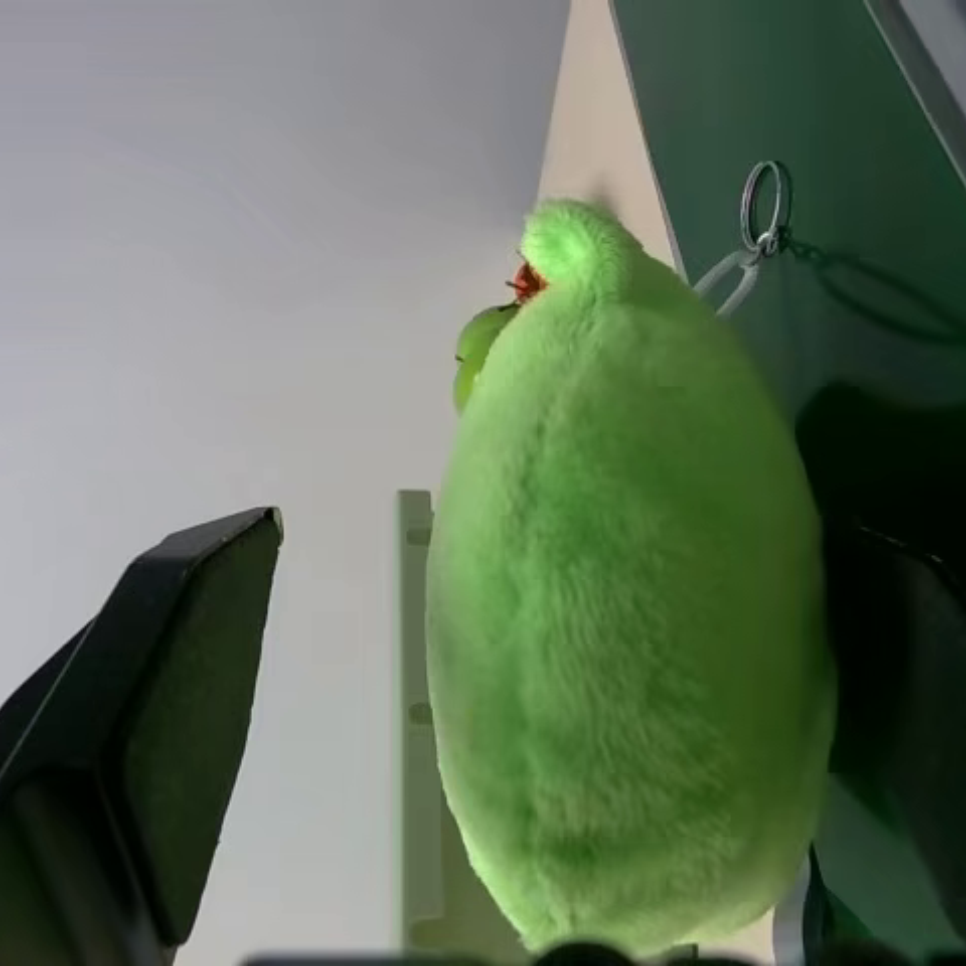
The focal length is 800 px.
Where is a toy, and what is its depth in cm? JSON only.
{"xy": [630, 673], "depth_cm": 7.4}
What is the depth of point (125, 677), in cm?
6.4
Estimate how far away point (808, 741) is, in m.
0.082
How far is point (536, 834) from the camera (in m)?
0.078
